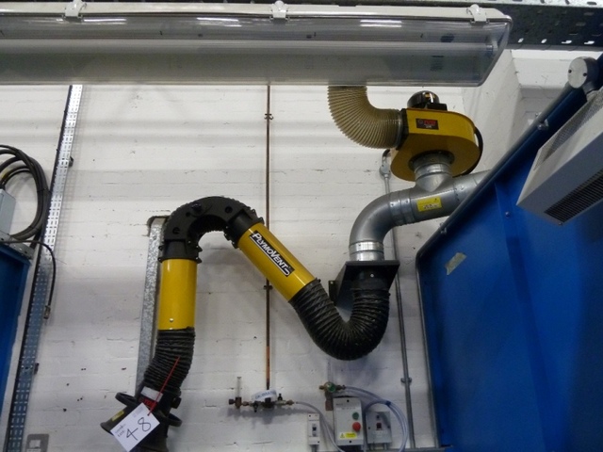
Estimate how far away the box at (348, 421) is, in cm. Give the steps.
Edge pixels: (346, 396), (349, 446)
Real size: about 22.9 cm
Apparent size = sqrt((349 - 346)^2 + (446 - 396)^2) = 50 px
Focal length: about 440 px
Depth = focal length * real size / apparent size = 440 * 22.9 / 50 = 201.5 cm
